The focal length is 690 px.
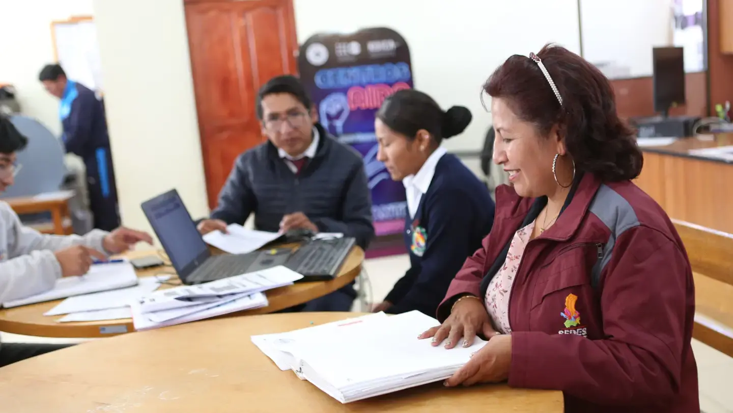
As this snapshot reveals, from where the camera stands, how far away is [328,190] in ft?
9.18

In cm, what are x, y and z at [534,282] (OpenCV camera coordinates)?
(30, 14, 125)

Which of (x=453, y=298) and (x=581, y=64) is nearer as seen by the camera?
(x=581, y=64)

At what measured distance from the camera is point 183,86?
17.9 feet

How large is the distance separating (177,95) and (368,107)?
5.00ft

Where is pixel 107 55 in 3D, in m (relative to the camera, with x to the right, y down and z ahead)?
(-1.97, -1.14, 5.23)

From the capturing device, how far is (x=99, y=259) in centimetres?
231

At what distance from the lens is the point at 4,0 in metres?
7.01

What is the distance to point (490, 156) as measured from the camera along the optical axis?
531 centimetres

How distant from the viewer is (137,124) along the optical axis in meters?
5.34

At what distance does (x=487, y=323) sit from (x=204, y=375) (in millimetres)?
548

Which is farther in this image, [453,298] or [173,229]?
[173,229]

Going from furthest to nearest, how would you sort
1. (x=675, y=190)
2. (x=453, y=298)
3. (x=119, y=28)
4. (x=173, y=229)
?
(x=119, y=28)
(x=675, y=190)
(x=173, y=229)
(x=453, y=298)

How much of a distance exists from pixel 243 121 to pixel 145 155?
2.84ft

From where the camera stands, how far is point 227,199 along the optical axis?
2.92 m

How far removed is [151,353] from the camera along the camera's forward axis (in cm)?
140

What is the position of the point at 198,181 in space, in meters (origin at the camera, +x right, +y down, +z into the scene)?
(-1.36, -0.20, 5.59)

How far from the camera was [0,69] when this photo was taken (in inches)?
277

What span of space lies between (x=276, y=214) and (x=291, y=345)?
1.62m

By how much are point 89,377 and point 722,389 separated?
2.41 m

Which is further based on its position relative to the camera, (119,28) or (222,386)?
(119,28)

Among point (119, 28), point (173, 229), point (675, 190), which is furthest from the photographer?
point (119, 28)

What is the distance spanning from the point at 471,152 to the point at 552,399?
4589 mm
